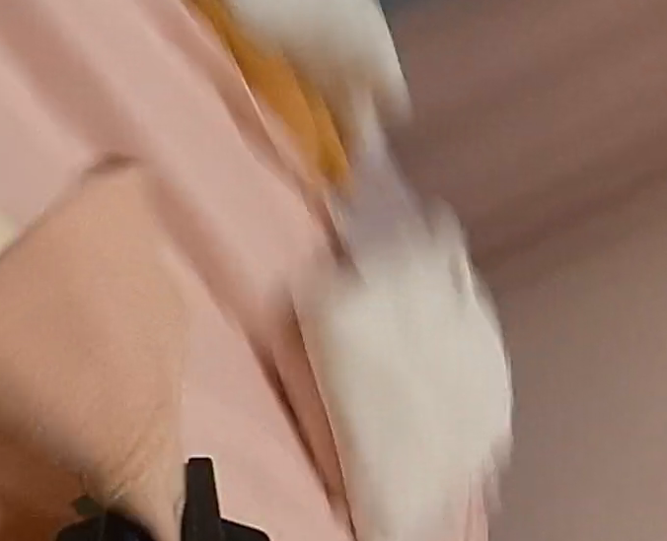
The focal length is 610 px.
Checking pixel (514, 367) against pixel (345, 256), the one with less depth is pixel (345, 256).
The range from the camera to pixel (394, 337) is 51.4 cm.
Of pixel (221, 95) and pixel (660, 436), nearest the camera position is pixel (221, 95).
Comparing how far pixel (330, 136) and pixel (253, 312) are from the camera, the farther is pixel (330, 136).
